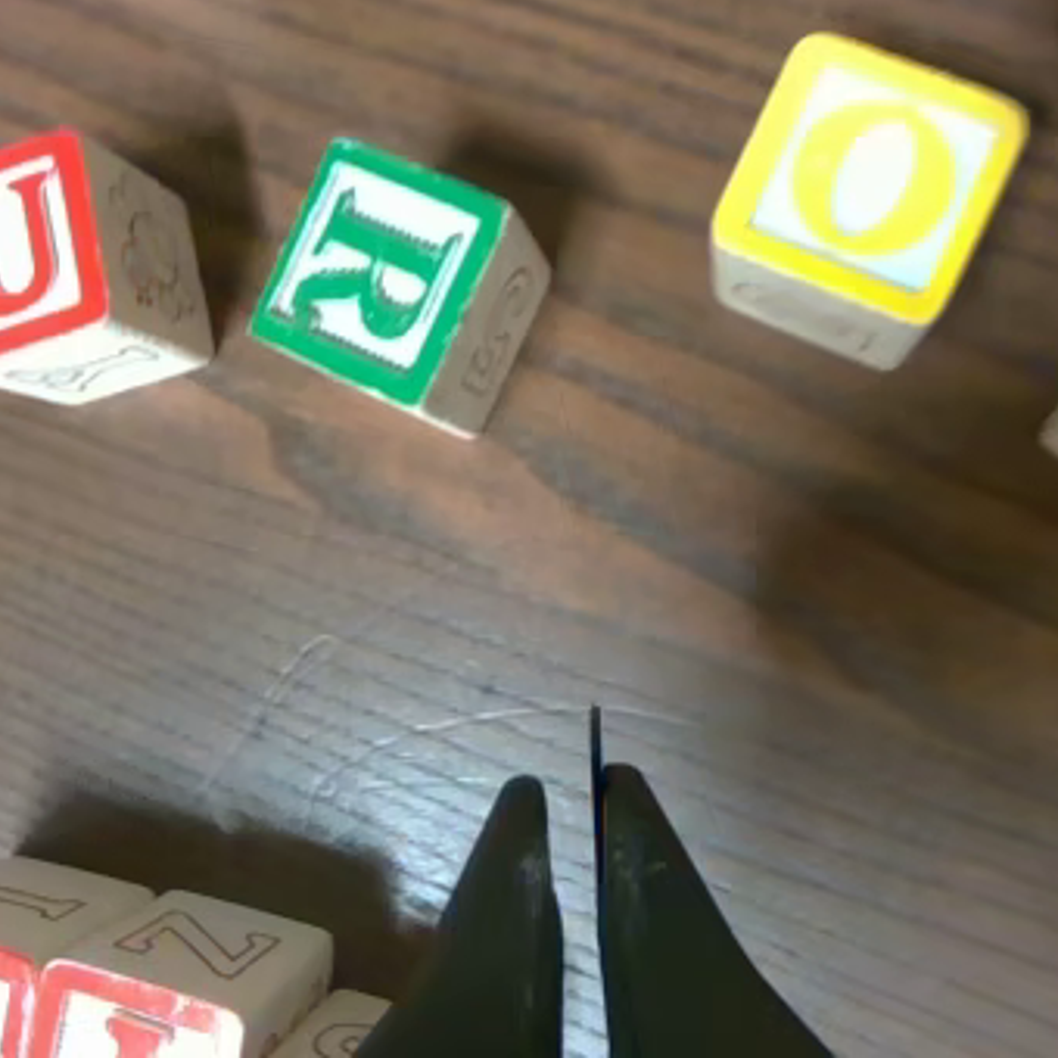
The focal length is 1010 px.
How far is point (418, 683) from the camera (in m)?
0.159
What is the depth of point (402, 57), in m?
0.167
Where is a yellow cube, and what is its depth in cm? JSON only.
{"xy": [879, 160], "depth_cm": 12.1}
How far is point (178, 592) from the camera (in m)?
0.168
